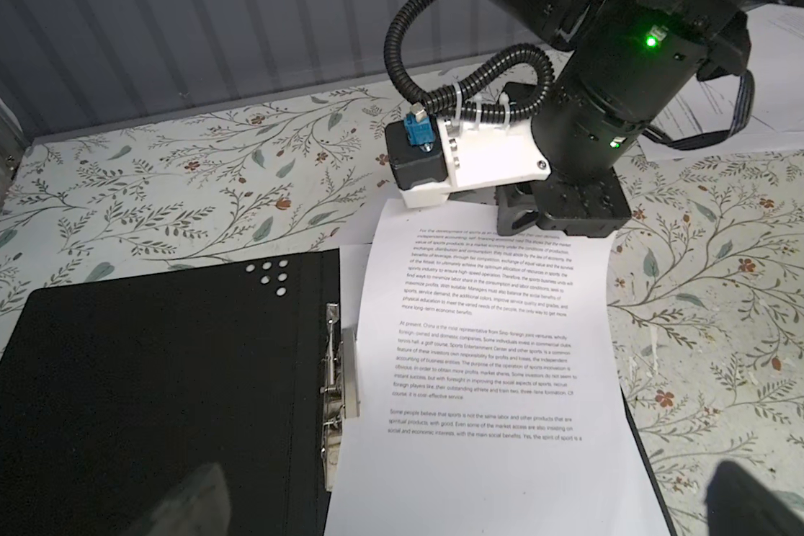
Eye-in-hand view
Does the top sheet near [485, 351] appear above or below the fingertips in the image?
above
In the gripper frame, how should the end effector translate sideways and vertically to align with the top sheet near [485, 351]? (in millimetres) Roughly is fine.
20 millimetres right, 186 millimetres down
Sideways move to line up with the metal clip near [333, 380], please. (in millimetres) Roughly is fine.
100 millimetres left
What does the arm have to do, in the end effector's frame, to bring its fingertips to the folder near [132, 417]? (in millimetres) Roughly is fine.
248 millimetres left, 204 millimetres down, 205 millimetres forward
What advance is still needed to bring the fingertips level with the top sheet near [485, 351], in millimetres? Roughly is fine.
roughly 249 millimetres
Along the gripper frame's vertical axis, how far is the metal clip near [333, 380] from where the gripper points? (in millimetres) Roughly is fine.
192 millimetres down
